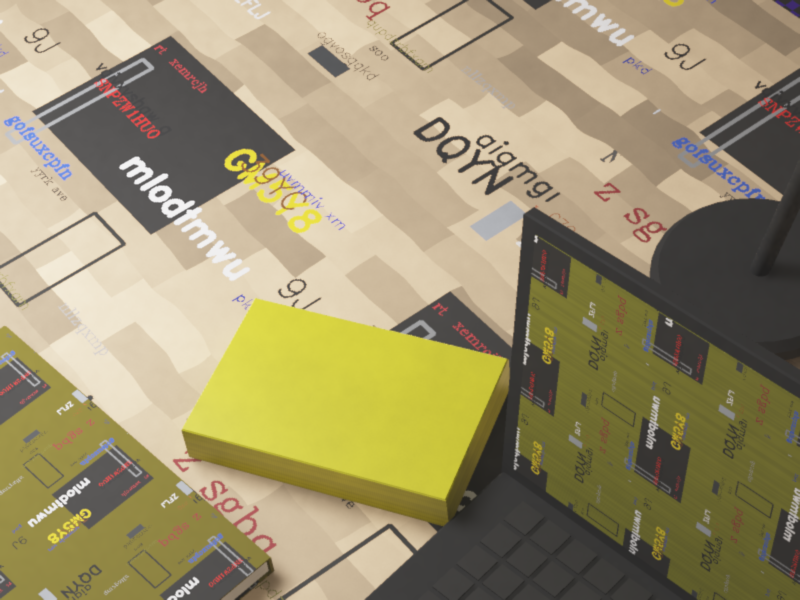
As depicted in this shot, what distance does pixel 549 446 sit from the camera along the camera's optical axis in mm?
1020

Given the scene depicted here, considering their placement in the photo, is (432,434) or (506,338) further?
(506,338)

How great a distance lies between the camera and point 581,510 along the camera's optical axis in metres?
1.027

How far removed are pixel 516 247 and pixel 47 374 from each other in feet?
0.983

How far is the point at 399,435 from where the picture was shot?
106.9 centimetres

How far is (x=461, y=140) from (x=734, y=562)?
0.408 m

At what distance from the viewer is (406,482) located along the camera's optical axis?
1047 millimetres

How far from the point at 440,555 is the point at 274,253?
26.3 cm

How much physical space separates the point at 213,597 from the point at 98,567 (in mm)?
69

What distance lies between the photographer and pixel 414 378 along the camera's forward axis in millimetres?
1095

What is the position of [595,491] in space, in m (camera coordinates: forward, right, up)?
(1.009, 0.104, -0.102)

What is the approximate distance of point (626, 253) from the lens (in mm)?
1180

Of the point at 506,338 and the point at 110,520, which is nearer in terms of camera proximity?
the point at 110,520

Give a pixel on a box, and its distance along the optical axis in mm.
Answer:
(349,410), 1083 mm

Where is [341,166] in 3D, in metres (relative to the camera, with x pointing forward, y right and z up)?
(1.252, -0.039, 0.088)

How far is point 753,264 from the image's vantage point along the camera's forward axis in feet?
3.714

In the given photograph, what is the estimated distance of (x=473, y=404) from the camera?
3.538 feet

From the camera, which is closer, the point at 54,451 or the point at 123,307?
the point at 54,451
